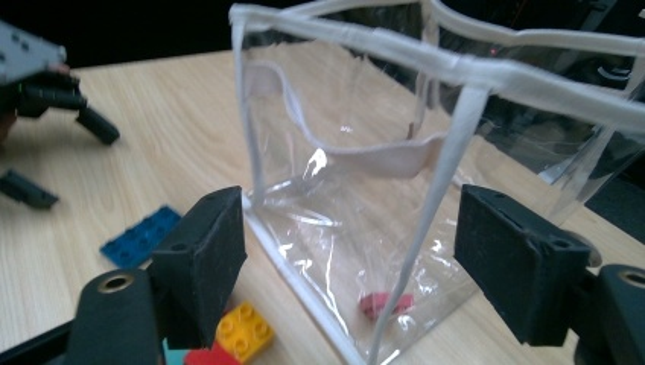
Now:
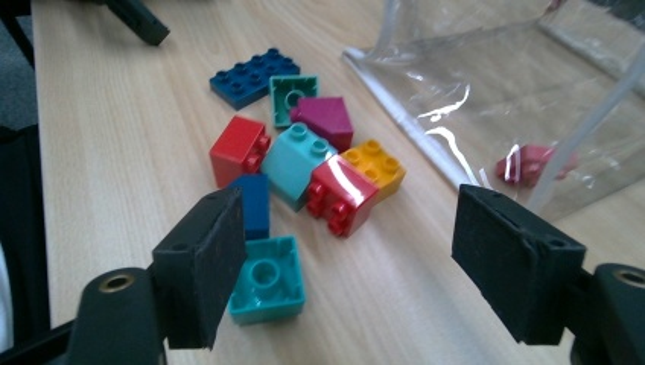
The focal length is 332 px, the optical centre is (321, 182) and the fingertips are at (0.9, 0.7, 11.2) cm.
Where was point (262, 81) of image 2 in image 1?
[151, 244]
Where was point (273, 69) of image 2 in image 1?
[162, 230]
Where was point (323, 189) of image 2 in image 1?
out of view
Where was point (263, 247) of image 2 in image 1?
out of view
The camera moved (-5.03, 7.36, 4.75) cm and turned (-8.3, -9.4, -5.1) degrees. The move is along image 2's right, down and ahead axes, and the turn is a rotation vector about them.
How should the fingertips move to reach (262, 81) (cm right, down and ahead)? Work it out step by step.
Same point in image 1: (151, 244)
Lens distortion: small
Without the rotation = (151, 244) rotated by (8.3, 9.4, 5.1) degrees = (214, 181)
Parallax in y = 181 − 81 = 100 px
Pixels from centre = 181 − 182 = -1 px
Depth = (focal length × move down − pixels from centre × move ahead) ÷ parallax = (332 × 7.36 − (-1) × 4.75) ÷ 100 = (2443.52 − (-4.75)) ÷ 100 = 2448.27 ÷ 100 = 24.5 cm
Right of the camera = (x − centre x) × depth ÷ focal length = (262 − 321) × 24.5 ÷ 332 = -4.4 cm
Down from the camera = (y − centre y) × depth ÷ focal length = (81 − 182) × 24.5 ÷ 332 = -7.5 cm
Offset = (right, down, depth) − fingertips = (-4.4, -7.5, 24.5) − (0.9, 0.7, 11.2) = (-5.3, -8.2, 13.3) cm
Between the fingers? no
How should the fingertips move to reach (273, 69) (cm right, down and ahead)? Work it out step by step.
Same point in image 1: (162, 230)
Lens distortion: small
Without the rotation = (162, 230) rotated by (8.3, 9.4, 5.1) degrees = (224, 169)
Parallax in y = 169 − 69 = 100 px
Pixels from centre = 169 − 182 = -13 px
Depth = (focal length × move down − pixels from centre × move ahead) ÷ parallax = (332 × 7.36 − (-13) × 4.75) ÷ 100 = (2443.52 − (-61.75)) ÷ 100 = 2505.27 ÷ 100 = 25.1 cm
Right of the camera = (x − centre x) × depth ÷ focal length = (273 − 321) × 25.1 ÷ 332 = -3.6 cm
Down from the camera = (y − centre y) × depth ÷ focal length = (69 − 182) × 25.1 ÷ 332 = -8.5 cm
Offset = (right, down, depth) − fingertips = (-3.6, -8.5, 25.1) − (0.9, 0.7, 11.2) = (-4.5, -9.2, 13.9) cm
Between the fingers? no
